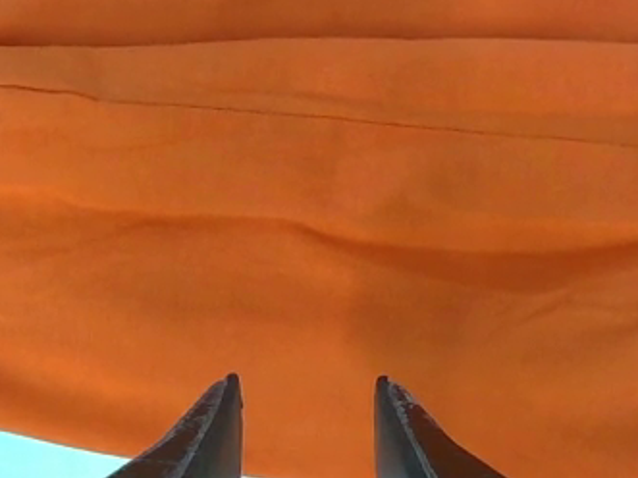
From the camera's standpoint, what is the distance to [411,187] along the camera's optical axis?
19.4 cm

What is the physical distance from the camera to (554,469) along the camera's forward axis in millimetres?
204

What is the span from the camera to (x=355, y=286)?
0.671 feet

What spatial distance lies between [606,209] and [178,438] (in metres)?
0.127

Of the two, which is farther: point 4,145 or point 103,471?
point 103,471

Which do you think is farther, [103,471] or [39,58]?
[103,471]

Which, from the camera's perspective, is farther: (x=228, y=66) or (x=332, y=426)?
(x=332, y=426)

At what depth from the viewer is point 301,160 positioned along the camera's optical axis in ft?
0.634

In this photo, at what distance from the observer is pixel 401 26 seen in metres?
0.208

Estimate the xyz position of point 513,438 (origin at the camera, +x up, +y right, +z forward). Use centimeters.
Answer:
(-5.5, 5.4, 20.4)

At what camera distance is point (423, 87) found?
188 mm

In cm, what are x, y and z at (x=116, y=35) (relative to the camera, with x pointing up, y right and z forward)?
(5.7, -5.7, 21.5)

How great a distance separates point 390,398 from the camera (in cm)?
13.1

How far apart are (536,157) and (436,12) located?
50 millimetres

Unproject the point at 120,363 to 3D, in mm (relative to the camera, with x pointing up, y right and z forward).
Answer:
(-36, -57, 213)

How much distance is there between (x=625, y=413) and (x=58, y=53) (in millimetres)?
177

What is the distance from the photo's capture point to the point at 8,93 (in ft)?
0.641

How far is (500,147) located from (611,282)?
0.046 m

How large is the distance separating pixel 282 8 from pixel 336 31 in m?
0.016

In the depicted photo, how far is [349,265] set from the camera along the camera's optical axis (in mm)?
203

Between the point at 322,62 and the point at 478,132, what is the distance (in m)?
0.042
